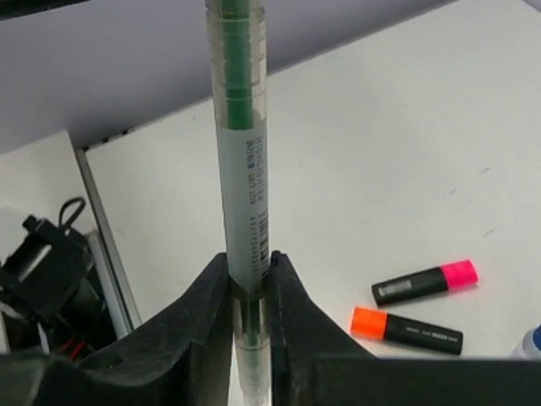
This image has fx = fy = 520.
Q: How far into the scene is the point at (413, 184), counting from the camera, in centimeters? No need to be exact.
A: 61
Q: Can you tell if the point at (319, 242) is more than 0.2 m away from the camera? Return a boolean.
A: True
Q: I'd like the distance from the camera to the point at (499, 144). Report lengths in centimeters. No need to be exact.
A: 63
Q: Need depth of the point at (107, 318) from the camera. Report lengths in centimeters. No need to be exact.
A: 55
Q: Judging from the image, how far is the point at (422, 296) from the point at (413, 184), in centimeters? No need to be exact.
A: 15
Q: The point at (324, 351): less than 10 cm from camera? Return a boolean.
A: True
